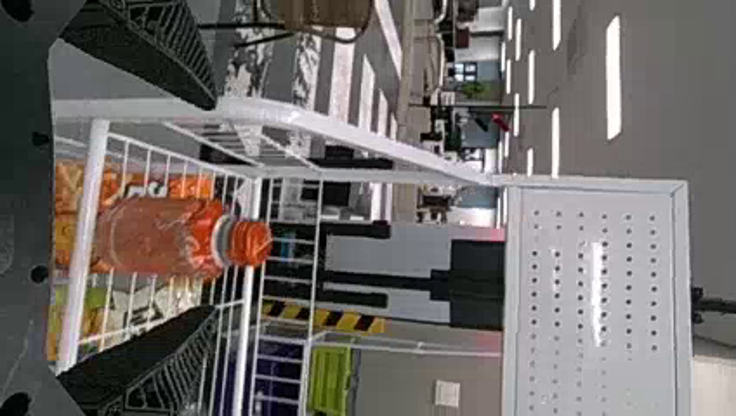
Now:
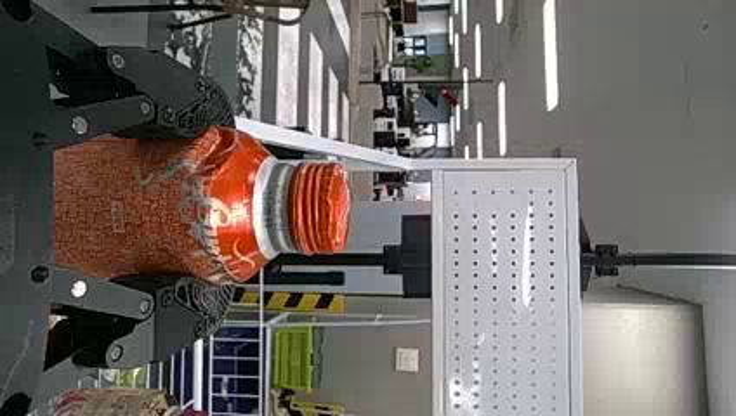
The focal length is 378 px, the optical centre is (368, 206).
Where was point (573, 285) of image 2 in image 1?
[682, 331]
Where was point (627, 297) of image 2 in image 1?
[705, 349]
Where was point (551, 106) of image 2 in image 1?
[611, 134]
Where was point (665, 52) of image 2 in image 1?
out of view
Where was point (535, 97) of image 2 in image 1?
[594, 125]
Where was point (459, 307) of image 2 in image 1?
[536, 346]
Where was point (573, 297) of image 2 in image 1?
[682, 346]
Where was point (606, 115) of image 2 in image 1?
[678, 145]
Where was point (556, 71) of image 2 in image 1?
[619, 98]
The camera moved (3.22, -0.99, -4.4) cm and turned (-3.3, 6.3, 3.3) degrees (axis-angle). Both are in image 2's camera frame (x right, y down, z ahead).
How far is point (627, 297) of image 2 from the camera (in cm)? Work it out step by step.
Same point in image 1: (705, 349)
Lens distortion: small
Without the rotation = (705, 349) rotated by (3.3, -6.3, -3.3) degrees = (638, 297)
Shift in x = 638 − 627 = 11 px
Pixels from centre = 638 − 368 = 270 px
Depth = (focal length × move right − pixels from centre × move ahead) / shift = (378 × 3.22 − 270 × (-4.4)) / 11 = (1217.16 − (-1188)) / 11 = 2405.16 / 11 = 218.7 cm
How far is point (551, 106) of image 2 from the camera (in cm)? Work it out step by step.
Same point in image 1: (611, 134)
Lens distortion: small
Without the rotation = (611, 134) rotated by (3.3, -6.3, -3.3) degrees = (554, 104)
Shift in x = 554 − 551 = 3 px, too small to triangulate
Depth by eye ≈ 405.6 cm
